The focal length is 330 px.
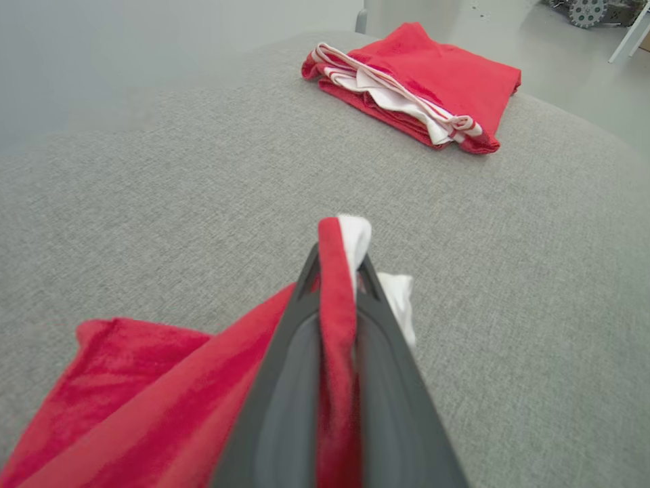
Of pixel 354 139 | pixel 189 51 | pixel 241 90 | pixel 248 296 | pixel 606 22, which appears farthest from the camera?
pixel 606 22

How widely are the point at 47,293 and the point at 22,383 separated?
0.042m

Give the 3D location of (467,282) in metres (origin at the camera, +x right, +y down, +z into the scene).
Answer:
(0.083, 0.022, 0.191)

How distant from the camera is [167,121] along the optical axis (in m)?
0.258

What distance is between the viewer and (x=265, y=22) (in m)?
0.681

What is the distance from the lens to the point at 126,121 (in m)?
0.256

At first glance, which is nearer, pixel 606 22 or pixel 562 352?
pixel 562 352

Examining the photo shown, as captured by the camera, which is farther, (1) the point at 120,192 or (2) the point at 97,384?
(1) the point at 120,192

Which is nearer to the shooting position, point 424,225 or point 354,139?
point 424,225

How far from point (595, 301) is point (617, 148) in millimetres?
238

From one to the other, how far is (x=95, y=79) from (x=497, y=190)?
1.925ft

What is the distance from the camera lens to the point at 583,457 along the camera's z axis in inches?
5.83

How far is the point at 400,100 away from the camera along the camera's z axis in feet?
0.908

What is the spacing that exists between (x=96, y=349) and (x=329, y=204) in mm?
144

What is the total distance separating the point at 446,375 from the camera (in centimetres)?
15.7

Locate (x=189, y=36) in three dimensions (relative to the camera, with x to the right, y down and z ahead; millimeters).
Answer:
(-243, -374, 572)

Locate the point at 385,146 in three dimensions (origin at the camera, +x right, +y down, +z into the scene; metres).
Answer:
(0.049, -0.080, 0.261)

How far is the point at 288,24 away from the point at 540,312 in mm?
800

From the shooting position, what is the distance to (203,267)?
17.4 cm

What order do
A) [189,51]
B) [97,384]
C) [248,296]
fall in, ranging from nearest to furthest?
[97,384], [248,296], [189,51]

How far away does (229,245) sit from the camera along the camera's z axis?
0.604ft

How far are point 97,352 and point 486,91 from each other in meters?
0.356

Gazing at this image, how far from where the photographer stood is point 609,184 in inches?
11.27
